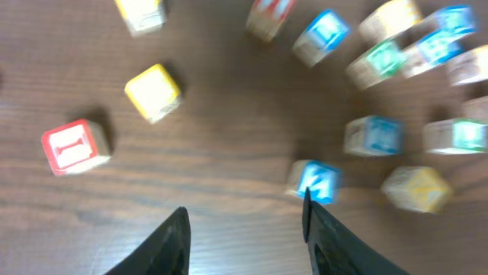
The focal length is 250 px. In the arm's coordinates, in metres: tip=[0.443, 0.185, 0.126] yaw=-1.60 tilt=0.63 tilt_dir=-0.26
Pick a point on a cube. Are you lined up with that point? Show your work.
Cube: pixel (415, 188)
Going straight down, the gripper lands at: (219, 201)
Offset right in the picture ≈ 0.172 m
Offset up in the picture ≈ 0.011 m
Picture right, in the arm's axes = (cos(yaw), sin(yaw)) = (cos(-1.60), sin(-1.60)) = (-0.029, -1.000)
Picture up, in the arm's axes = (-sin(yaw), cos(yaw)) = (1.000, -0.029)
Move = offset right × picture right + offset up × picture up = 0.172 × (-0.029, -1.000) + 0.011 × (1.000, -0.029) = (0.006, -0.172) m
New position = tip + move = (0.443, 0.185) + (0.006, -0.172) = (0.449, 0.013) m
Length of the move = √(0.006² + (-0.172)²) = 0.172 m
Lined up (within 0.02 m)? 0.172 ≥ 0.02, so no
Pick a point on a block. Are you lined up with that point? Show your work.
Block: pixel (75, 145)
Going straight down, the gripper lands at: (219, 201)
Offset right in the picture ≈ -0.106 m
Offset up in the picture ≈ 0.042 m
Picture right, in the arm's axes = (cos(yaw), sin(yaw)) = (cos(-1.60), sin(-1.60)) = (-0.029, -1.000)
Picture up, in the arm's axes = (-sin(yaw), cos(yaw)) = (1.000, -0.029)
Move = offset right × picture right + offset up × picture up = -0.106 × (-0.029, -1.000) + 0.042 × (1.000, -0.029) = (0.045, 0.105) m
New position = tip + move = (0.443, 0.185) + (0.045, 0.105) = (0.488, 0.290) m
Length of the move = √(0.045² + 0.105²) = 0.114 m
Lined up (within 0.02 m)? 0.114 ≥ 0.02, so no
